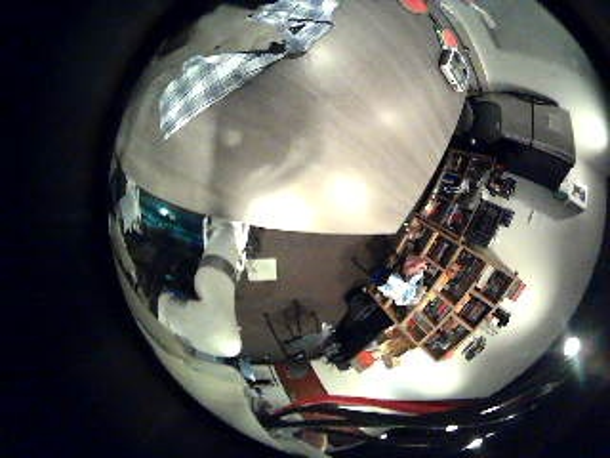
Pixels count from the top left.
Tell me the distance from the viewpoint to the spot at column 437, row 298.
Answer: 155.9 centimeters
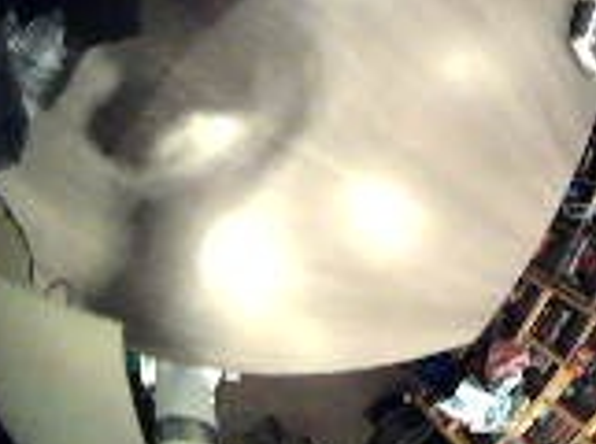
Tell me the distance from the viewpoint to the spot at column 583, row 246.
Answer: 120.0 centimeters
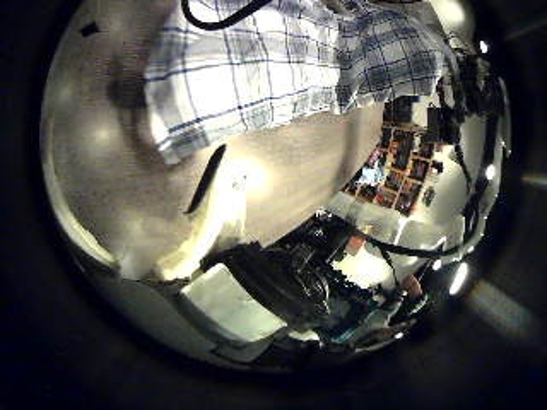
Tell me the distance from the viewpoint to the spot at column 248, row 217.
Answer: 16.2 centimeters
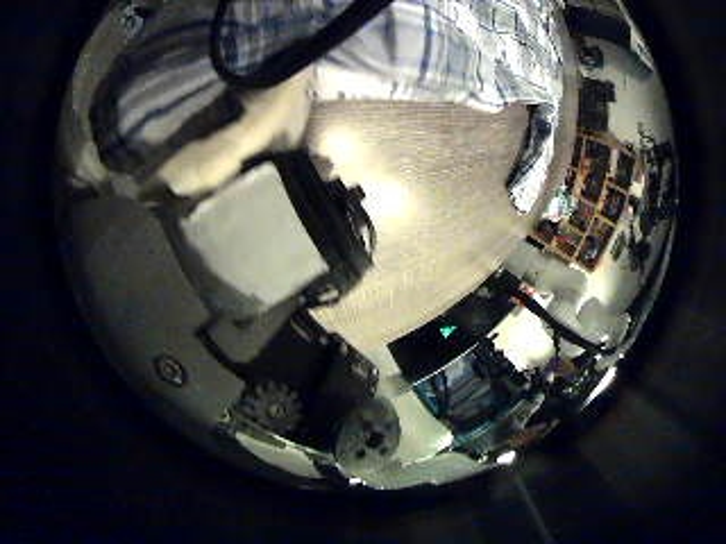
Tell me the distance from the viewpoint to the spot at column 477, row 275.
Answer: 19.9 centimeters
